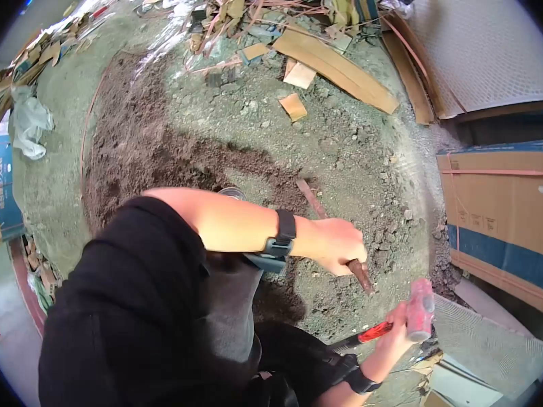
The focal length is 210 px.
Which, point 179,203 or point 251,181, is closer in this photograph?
point 179,203

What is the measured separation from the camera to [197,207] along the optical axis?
0.220 m

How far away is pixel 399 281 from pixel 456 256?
24.5cm

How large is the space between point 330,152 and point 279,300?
0.473m

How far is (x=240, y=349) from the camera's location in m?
0.152

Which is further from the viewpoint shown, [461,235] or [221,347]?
[461,235]

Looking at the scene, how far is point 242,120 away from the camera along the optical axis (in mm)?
524

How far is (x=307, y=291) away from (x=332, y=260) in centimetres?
39.8

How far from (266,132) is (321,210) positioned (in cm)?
26.7

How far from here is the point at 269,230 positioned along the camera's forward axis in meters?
0.254

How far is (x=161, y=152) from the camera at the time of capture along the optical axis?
0.522 meters

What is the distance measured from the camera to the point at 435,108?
468 mm

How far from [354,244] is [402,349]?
0.677 feet

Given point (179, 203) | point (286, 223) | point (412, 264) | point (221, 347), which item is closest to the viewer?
point (221, 347)

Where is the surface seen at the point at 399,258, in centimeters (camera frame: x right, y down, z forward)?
(42.6, 18.2, 58.3)

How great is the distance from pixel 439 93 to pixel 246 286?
742 mm

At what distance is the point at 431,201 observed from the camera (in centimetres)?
54.6

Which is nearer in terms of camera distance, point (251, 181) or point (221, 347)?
point (221, 347)

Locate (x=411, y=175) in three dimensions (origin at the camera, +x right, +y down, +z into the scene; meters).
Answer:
(0.438, -0.088, 0.543)

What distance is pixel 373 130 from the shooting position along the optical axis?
1.704 feet

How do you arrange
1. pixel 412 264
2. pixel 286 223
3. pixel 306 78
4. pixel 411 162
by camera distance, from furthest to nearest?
pixel 412 264 → pixel 411 162 → pixel 306 78 → pixel 286 223

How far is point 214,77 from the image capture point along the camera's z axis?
49.2cm

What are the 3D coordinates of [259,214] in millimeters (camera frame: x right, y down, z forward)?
(-15, 13, 257)
